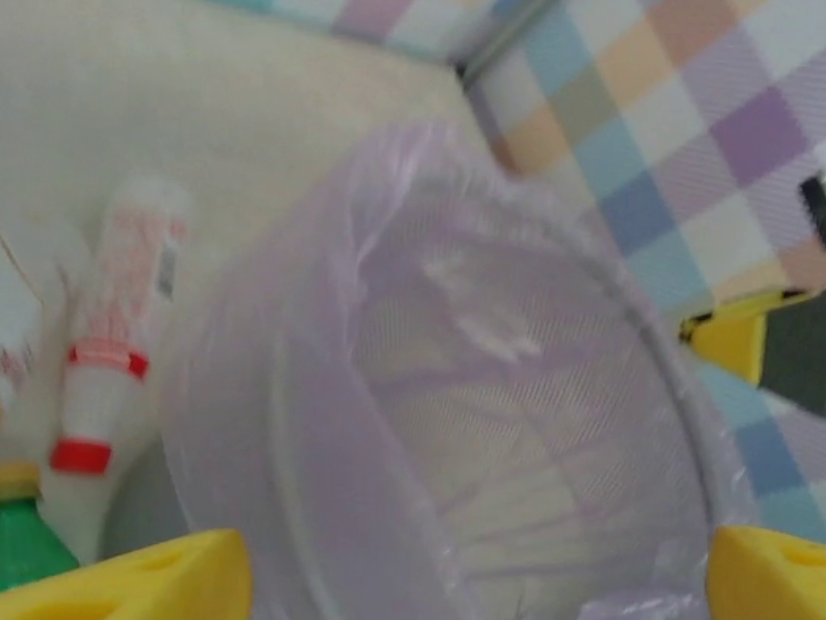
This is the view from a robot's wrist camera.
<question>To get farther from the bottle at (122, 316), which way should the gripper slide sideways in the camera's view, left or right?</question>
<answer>Right</answer>
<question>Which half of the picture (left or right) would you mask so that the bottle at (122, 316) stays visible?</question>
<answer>Right</answer>
